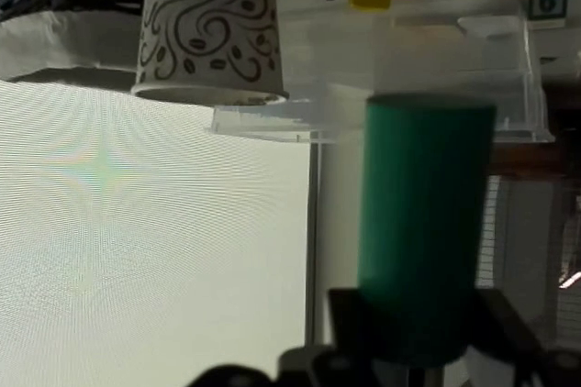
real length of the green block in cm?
~5.9 cm.
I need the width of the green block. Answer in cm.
~2.7 cm.
